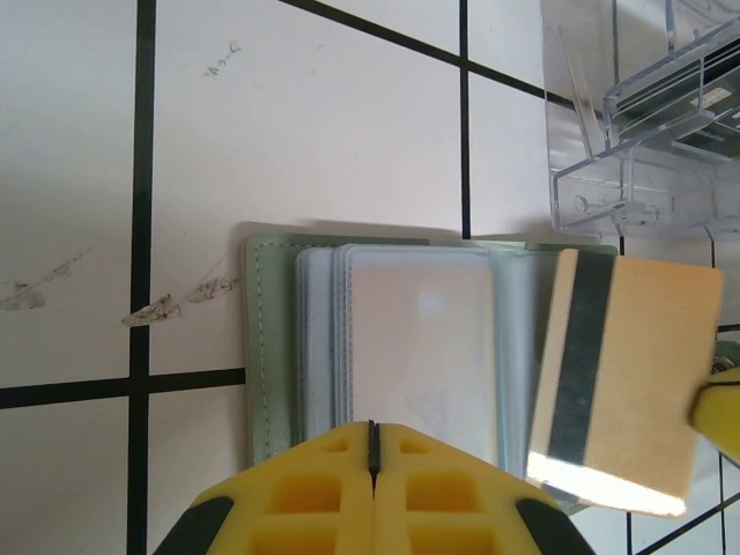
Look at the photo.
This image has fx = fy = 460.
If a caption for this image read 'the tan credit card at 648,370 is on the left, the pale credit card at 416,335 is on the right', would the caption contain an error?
yes

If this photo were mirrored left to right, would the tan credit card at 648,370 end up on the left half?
yes

